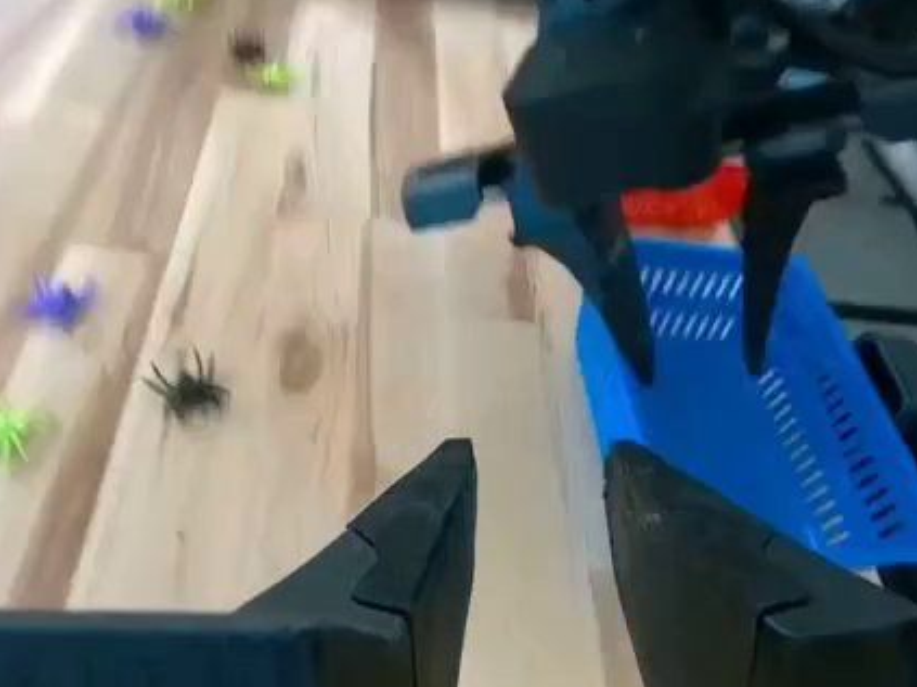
fingertips—the purple spider located at (57, 306) distance?
10.7 inches
how far from the blue basket located at (785, 436) are the gripper tips right now
10.0 inches
tcp to the black spider located at (198, 395) along the approach axis, how far
6.6 inches
To grab the black spider located at (198, 395), do I steer left or right?
left
